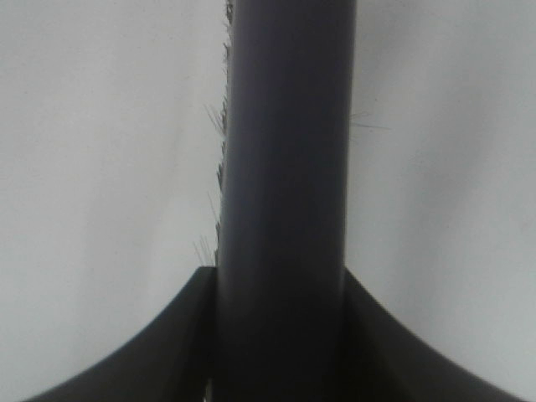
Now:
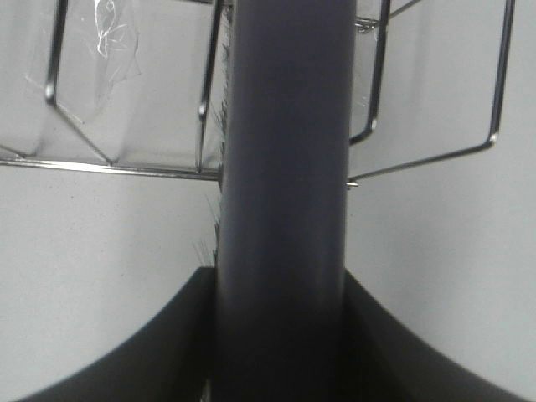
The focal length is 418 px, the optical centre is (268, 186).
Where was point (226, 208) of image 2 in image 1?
moved
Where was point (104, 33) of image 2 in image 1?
out of view
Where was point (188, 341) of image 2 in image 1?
on the gripper
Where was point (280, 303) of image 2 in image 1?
moved
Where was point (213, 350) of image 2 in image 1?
on the gripper
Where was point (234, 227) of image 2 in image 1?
moved
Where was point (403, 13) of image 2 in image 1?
out of view
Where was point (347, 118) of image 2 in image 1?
moved
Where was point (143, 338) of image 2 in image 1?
on the gripper
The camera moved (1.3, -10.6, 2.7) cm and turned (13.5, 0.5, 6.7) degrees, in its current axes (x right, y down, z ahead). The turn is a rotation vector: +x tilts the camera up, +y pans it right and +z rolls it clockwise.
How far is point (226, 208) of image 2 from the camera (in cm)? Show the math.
Match in image 1: it moved, so can't triangulate
Estimated depth ≈ 10.2 cm
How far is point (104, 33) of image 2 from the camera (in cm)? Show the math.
Match in image 1: out of view, so can't triangulate
Estimated depth ≈ 19.9 cm
